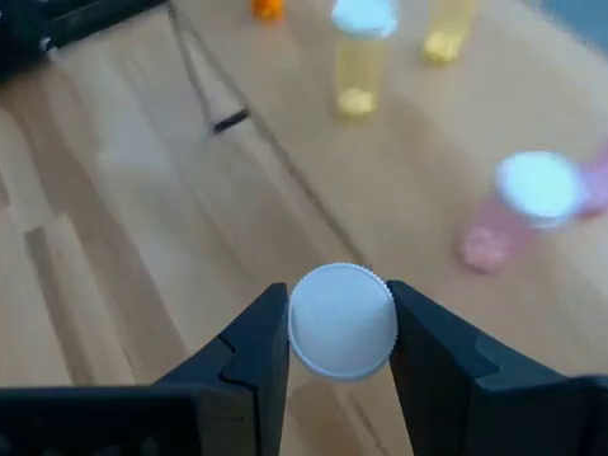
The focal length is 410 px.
Question: Tell me the distance from the camera to the white-capped bottle @ (344, 321).
A) 0.05 m B) 0.09 m
Answer: B

Question: In three-dimensional space, how far apart are the point at (121, 155) and the white-capped bottle @ (344, 321)?
A) 1.01 m B) 0.23 m C) 0.38 m D) 0.62 m
Answer: C

Question: Verify: the point at (298, 38) has smaller depth from the camera than the point at (437, 432).
A) No B) Yes
Answer: A

Question: I'm trying to tell which is farther from the camera, the point at (284, 333) or the point at (503, 186).
A) the point at (503, 186) B) the point at (284, 333)
Answer: A

Question: Who is nearer to the camera, the point at (601, 344) or the point at (573, 137)?
A) the point at (573, 137) B) the point at (601, 344)
Answer: B

Question: Would the point at (121, 155) be more than 0.2 m from the camera in this shot?
A) Yes B) No
Answer: A

Question: Estimate the distance that separates the point at (284, 333) and the point at (298, 38).
A) 0.32 m B) 0.22 m C) 0.11 m D) 0.16 m
Answer: B

